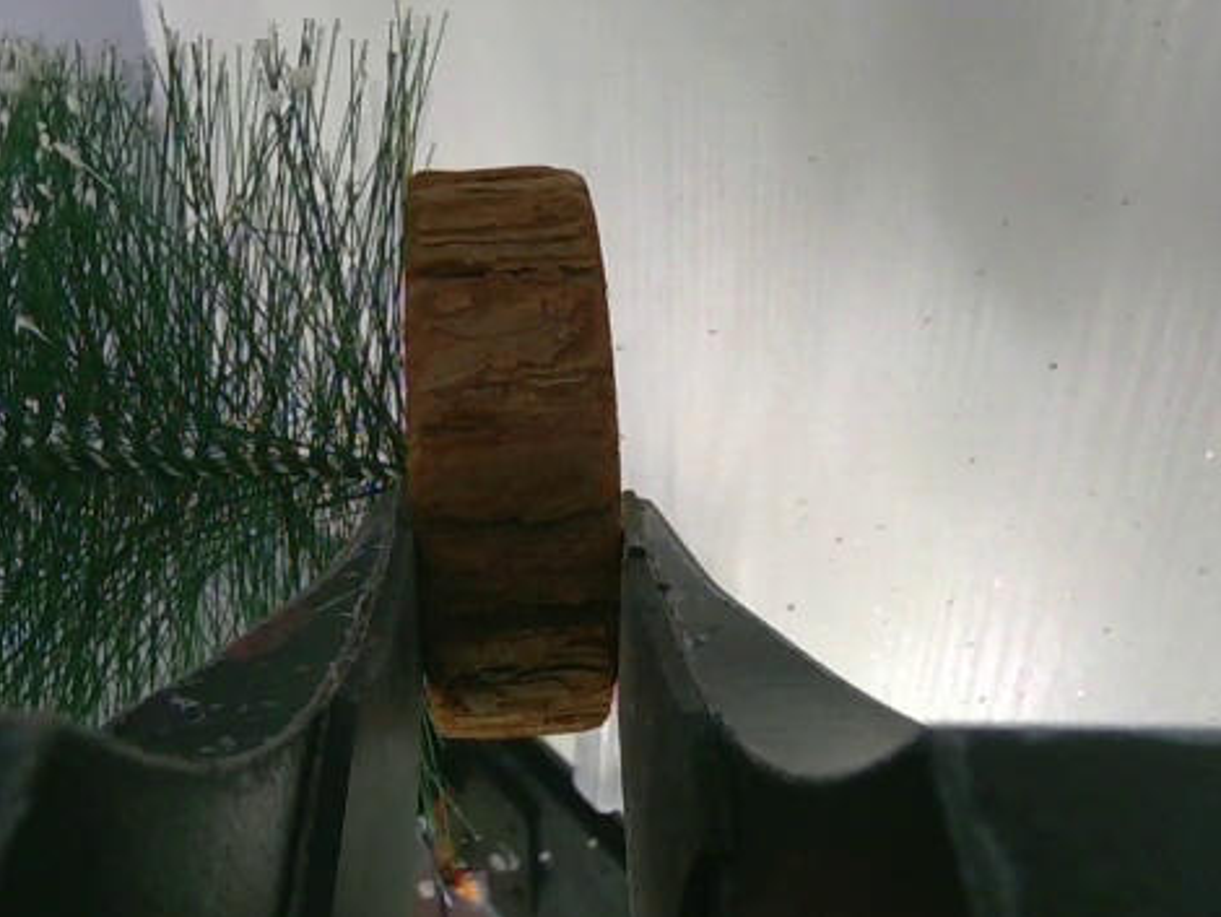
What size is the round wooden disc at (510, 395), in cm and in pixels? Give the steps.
Actual span ≈ 7.8 cm
Edges: (502, 170), (524, 736)
Apparent span = √((524 - 502)² + (736 - 170)²) = 566 px
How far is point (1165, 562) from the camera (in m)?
0.183
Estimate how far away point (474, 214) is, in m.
0.135
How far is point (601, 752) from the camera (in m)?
0.379
